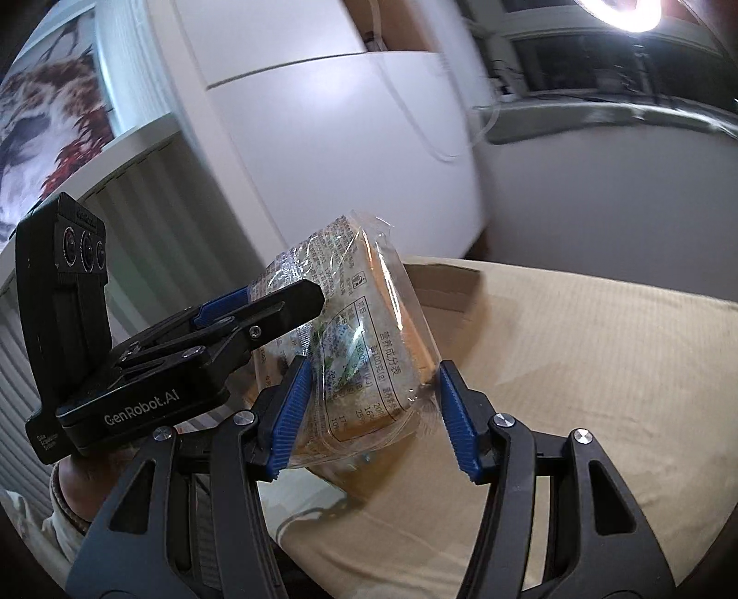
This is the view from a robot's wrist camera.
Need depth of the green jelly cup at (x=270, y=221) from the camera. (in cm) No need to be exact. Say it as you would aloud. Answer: Not in this picture
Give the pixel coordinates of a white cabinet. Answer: (x=323, y=138)
